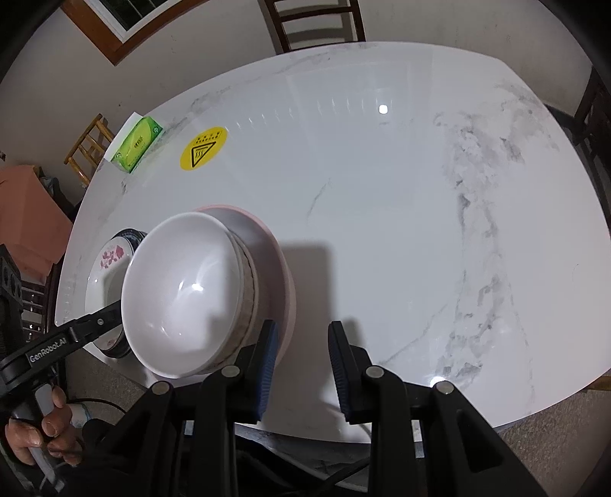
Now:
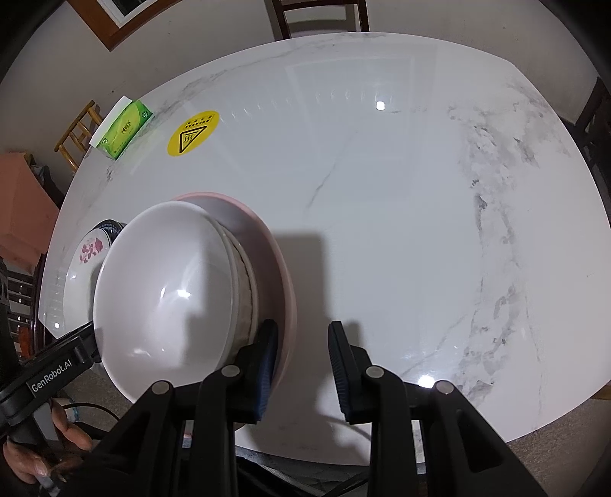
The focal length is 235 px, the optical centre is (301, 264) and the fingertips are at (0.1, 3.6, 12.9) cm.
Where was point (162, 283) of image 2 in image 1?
[180, 280]
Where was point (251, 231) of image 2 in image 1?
[258, 239]
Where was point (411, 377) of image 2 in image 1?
[400, 361]
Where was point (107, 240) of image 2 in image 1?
[129, 246]
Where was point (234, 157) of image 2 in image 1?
[242, 170]
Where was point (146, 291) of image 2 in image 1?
[166, 286]
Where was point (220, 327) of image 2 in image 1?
[228, 317]
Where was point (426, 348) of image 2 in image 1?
[412, 334]
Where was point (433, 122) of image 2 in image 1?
[421, 129]
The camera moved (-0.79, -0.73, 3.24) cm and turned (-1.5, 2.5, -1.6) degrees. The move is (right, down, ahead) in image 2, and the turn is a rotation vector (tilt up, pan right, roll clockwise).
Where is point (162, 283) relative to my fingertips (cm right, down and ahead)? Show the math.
Same point in image 1: (180, 280)
Lens distortion: too large to triangulate
Depth by eye ≈ 15.0 cm
Right of the camera ≈ -10.2 cm
Down from the camera ≈ 1.4 cm
From the fingertips = (right, down, depth) − fingertips = (-10.2, 1.4, 15.0) − (0.1, 3.6, 12.9) = (-10.3, -2.2, 2.1) cm
Would the fingertips close on that exact spot? no
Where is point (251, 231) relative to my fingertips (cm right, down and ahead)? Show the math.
Same point in image 1: (258, 239)
Lens distortion: small
Corrected for the turn = (258, 239) rotated by (1.5, -2.5, 1.6) degrees = (248, 231)
Parallax in x = 248 − 251 = -3 px, too small to triangulate
Depth by eye ≈ 14.1 cm
Right of the camera = (x − centre x) × depth / focal length = (251 − 301) × 14.1 / 235 = -3.0 cm
Down from the camera = (y − centre y) × depth / focal length = (231 − 264) × 14.1 / 235 = -2.0 cm
From the fingertips = (right, down, depth) − fingertips = (-3.0, -2.0, 14.1) − (0.1, 3.6, 12.9) = (-3.1, -5.6, 1.2) cm
Would the fingertips close on that exact spot? no
